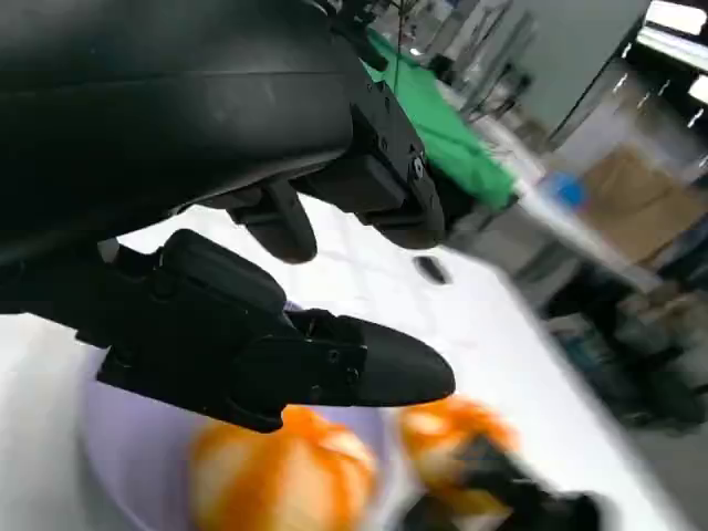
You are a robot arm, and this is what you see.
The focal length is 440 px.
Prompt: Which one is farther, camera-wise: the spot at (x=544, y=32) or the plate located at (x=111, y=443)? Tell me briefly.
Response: My answer is the spot at (x=544, y=32).

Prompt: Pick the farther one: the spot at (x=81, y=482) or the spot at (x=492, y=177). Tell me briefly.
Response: The spot at (x=492, y=177) is the more distant one.

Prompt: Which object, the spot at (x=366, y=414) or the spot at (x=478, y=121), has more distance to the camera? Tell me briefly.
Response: The spot at (x=478, y=121) is further.

